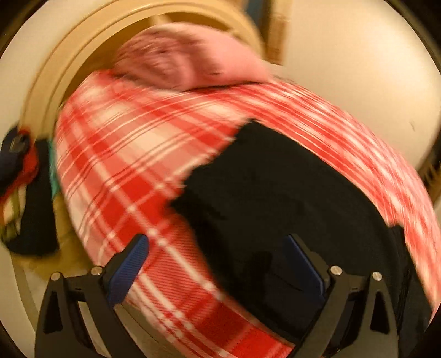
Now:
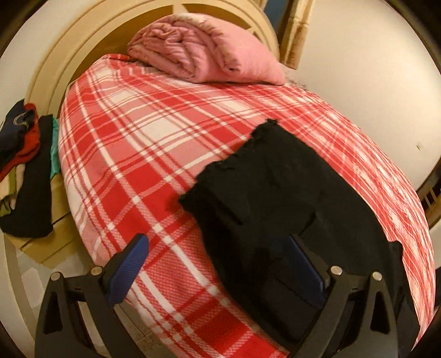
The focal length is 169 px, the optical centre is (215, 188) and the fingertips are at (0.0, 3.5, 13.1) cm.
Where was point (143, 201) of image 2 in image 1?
[138, 209]
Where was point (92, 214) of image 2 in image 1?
[93, 226]
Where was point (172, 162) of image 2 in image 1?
[163, 170]
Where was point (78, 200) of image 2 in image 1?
[79, 215]
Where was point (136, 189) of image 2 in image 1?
[131, 198]
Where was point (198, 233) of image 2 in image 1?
[191, 233]
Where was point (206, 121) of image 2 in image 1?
[192, 128]
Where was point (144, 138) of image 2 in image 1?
[135, 150]
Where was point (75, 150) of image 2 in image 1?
[73, 168]
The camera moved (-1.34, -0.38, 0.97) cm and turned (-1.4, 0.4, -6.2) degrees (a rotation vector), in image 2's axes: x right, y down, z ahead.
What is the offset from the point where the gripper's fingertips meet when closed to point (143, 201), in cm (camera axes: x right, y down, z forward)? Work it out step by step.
Same point in image 1: (138, 209)
Lens distortion: small
Without the rotation = (138, 209) rotated by (1.4, -0.4, 6.2) degrees = (135, 196)
Disparity in x = 135 - 143 = -8 px, too small to triangulate
Estimated depth ≈ 15.6 cm
Right of the camera ≈ -7.2 cm
Down from the camera ≈ 1.3 cm
From the fingertips = (right, down, depth) - fingertips = (-7.2, 1.3, 15.6) - (0.0, 3.5, 13.1) = (-7.2, -2.2, 2.5) cm
Between the fingers? no
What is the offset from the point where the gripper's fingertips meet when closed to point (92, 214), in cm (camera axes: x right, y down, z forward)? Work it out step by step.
Same point in image 1: (93, 226)
Lens distortion: too large to triangulate
Estimated depth ≈ 15.3 cm
Right of the camera ≈ -14.0 cm
Down from the camera ≈ 2.9 cm
From the fingertips = (right, down, depth) - fingertips = (-14.0, 2.9, 15.3) - (0.0, 3.5, 13.1) = (-14.0, -0.6, 2.2) cm
Between the fingers? no
